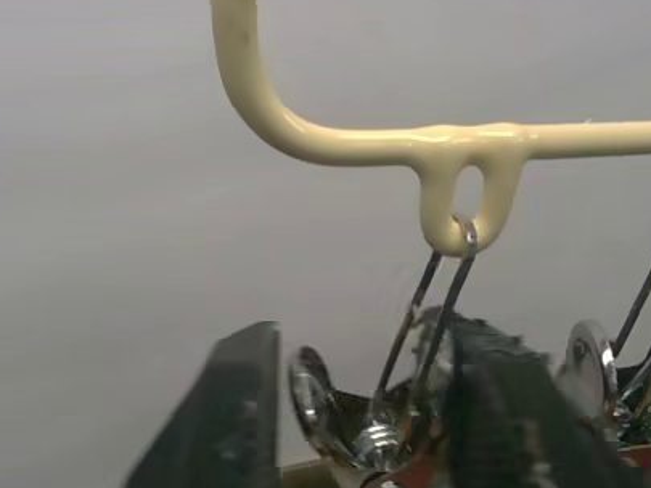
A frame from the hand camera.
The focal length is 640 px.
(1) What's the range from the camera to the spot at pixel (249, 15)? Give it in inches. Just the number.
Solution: 3.5
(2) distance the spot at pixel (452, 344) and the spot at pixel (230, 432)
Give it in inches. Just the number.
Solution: 1.5
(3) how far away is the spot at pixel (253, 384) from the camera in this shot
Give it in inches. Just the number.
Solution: 3.0
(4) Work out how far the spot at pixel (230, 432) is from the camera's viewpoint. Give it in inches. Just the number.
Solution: 2.7
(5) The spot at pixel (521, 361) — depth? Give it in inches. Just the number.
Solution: 3.2
